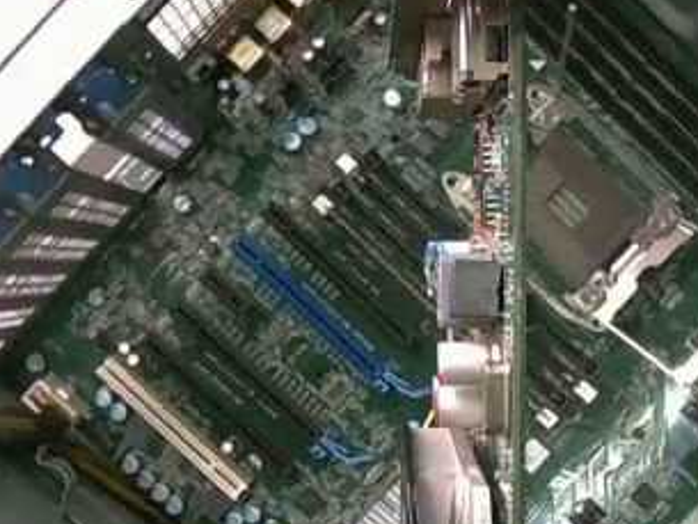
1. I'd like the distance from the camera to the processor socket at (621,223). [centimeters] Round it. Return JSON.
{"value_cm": 41}
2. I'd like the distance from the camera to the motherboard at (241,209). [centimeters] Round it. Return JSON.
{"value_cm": 42}
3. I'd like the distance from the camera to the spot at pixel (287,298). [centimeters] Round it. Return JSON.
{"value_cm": 41}
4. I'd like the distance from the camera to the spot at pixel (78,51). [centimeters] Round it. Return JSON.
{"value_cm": 27}
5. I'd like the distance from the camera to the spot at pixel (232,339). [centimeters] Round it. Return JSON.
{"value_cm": 42}
